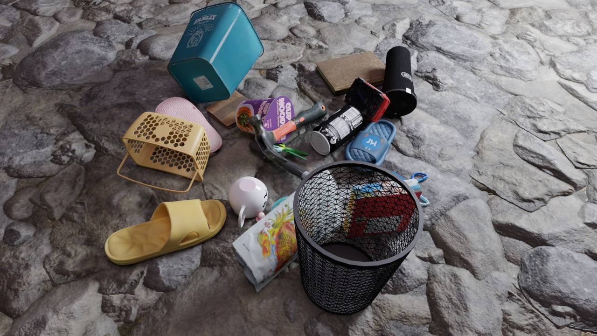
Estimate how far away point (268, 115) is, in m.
1.064
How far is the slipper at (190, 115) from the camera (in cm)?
113.7
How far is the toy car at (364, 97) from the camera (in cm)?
120.4
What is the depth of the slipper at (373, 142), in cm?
113.4
